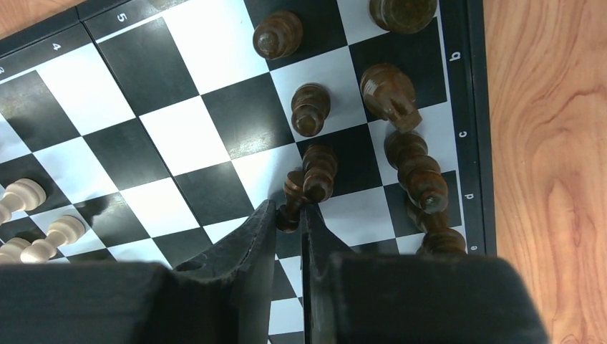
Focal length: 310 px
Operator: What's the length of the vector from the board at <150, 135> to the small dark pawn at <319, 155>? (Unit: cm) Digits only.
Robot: 7.8
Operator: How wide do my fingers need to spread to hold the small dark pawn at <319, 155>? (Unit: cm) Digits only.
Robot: 1.3
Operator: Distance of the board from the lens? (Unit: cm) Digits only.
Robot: 14.0
